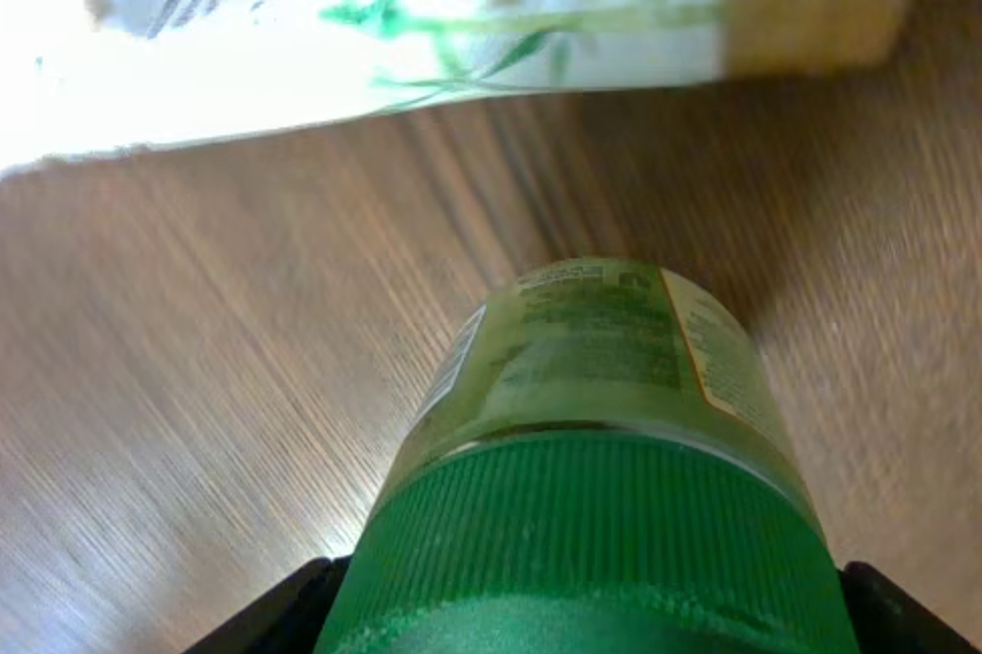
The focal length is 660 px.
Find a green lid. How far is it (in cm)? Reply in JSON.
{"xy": [593, 578], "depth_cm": 5.9}
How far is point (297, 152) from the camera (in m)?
0.157
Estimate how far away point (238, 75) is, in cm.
11.1
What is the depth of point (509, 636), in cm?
6.1
